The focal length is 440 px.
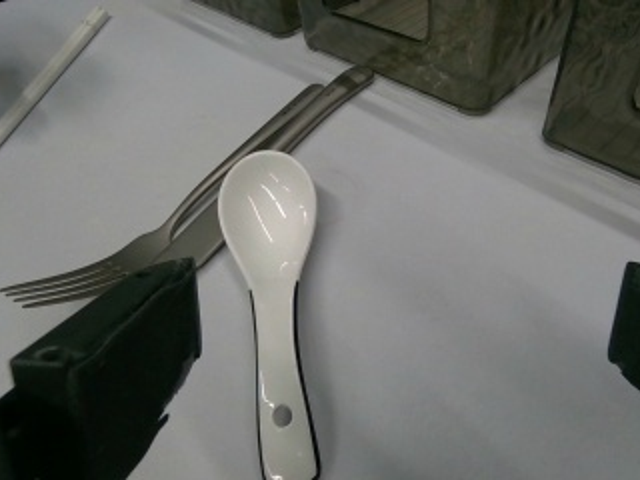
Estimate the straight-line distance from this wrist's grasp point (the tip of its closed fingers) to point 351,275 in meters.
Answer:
0.065

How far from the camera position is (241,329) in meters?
0.169

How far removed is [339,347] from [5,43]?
0.424 m

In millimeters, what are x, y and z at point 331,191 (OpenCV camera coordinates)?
(6, -23, 209)

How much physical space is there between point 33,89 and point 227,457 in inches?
12.60

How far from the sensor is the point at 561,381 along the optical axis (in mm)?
133

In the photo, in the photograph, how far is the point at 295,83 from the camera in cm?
27.9

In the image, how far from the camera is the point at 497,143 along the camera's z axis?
209mm

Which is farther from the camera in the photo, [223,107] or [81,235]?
[223,107]

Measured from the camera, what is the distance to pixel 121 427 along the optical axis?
0.210ft

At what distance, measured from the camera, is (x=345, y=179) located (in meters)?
0.212

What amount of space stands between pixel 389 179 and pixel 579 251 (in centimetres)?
8.8

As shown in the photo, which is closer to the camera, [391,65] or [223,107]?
[391,65]

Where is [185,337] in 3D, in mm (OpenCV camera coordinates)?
(-24, 17, 80)

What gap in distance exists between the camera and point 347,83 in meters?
0.261

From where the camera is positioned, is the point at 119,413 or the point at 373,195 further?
the point at 373,195

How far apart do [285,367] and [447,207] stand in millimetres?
98

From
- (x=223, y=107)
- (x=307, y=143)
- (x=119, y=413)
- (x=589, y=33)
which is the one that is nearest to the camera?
(x=119, y=413)

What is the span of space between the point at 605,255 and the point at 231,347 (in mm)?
147

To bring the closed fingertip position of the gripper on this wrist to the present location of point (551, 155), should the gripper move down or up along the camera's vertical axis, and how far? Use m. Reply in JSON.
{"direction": "up", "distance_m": 0.047}

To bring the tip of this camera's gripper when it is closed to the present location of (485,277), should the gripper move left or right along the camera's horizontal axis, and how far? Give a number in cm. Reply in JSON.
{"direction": "right", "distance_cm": 4.5}

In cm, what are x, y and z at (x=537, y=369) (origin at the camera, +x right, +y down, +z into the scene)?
(7.1, 4.3, 13.7)

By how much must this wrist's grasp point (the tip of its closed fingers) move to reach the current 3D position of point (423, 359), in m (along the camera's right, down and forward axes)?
(0.016, 0.034, 0.036)

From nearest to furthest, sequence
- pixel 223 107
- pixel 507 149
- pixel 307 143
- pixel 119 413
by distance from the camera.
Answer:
pixel 119 413 → pixel 507 149 → pixel 307 143 → pixel 223 107

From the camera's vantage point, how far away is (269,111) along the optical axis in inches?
10.33

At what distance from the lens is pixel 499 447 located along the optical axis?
12.5cm

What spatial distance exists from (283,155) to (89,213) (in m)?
0.109
